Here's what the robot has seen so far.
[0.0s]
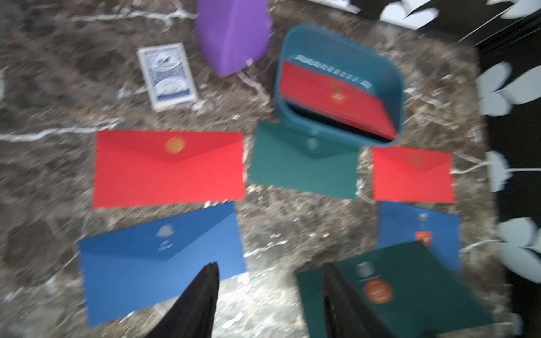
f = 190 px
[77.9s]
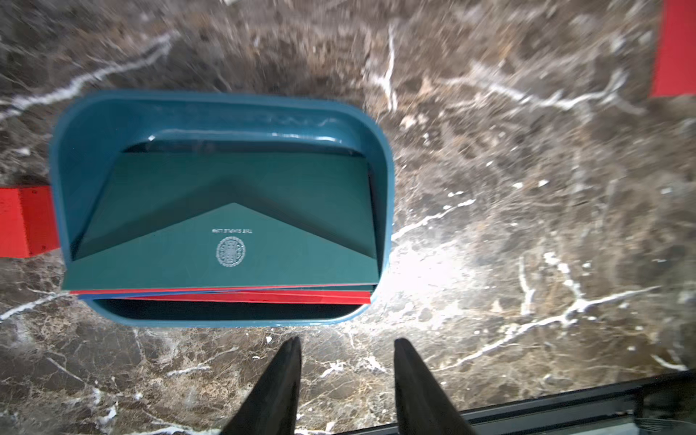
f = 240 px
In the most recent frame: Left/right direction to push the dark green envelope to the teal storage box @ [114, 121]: left.
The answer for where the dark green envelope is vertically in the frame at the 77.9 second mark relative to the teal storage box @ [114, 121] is down.
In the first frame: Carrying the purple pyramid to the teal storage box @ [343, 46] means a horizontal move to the right in the frame.
